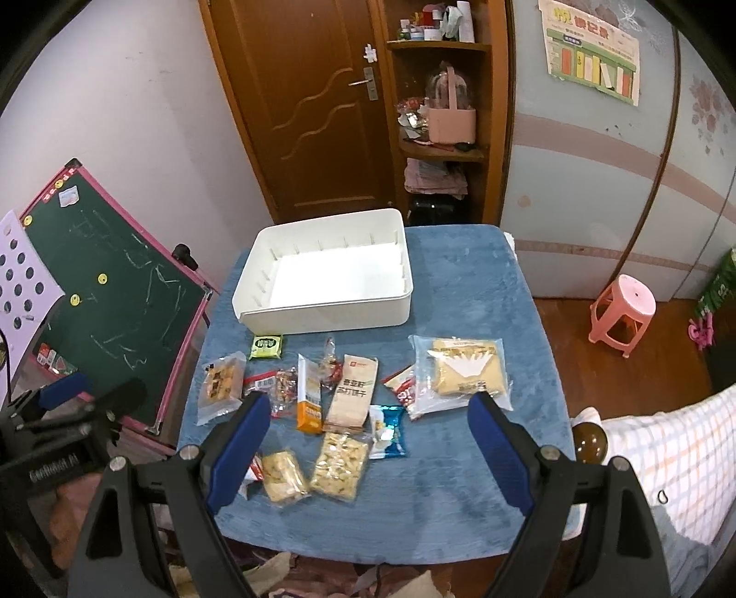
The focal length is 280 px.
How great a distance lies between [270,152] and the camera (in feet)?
4.708

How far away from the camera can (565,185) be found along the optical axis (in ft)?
2.524

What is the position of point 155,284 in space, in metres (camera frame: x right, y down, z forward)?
(-0.634, -0.097, 0.660)

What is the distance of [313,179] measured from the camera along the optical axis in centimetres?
159.2

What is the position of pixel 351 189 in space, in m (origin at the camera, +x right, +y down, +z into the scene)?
(-0.104, -0.797, 1.632)

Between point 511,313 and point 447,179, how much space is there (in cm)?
93.4

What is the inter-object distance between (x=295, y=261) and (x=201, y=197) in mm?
919

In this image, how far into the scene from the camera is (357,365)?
44.5 cm

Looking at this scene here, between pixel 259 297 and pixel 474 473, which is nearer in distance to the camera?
pixel 474 473

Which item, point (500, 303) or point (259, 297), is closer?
point (500, 303)

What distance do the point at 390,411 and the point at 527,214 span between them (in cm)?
95.0

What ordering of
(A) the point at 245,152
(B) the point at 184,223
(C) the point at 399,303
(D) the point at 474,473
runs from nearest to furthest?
(D) the point at 474,473
(C) the point at 399,303
(B) the point at 184,223
(A) the point at 245,152

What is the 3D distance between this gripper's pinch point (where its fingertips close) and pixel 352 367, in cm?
32.1

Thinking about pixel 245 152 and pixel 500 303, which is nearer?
pixel 500 303

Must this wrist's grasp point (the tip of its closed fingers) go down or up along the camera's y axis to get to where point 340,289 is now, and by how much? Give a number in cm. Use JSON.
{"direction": "up", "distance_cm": 9.2}

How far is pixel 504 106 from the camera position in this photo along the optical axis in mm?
595

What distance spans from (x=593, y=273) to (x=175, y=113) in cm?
214.2

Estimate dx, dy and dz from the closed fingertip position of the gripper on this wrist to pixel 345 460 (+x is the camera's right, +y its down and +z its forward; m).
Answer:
(-0.032, 0.158, 0.217)

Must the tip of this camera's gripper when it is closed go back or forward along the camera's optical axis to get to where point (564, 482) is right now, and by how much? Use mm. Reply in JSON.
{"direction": "back", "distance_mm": 73}

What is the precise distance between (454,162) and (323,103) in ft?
2.524

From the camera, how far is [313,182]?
160.9 cm

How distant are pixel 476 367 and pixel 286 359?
1.043 feet

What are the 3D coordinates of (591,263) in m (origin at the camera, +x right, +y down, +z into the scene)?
(1.083, -0.260, 1.030)

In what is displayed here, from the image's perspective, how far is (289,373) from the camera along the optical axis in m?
0.443

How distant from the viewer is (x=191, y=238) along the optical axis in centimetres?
108.5

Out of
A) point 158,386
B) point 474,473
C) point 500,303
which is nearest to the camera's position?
point 474,473

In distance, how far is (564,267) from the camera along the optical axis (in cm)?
108.9
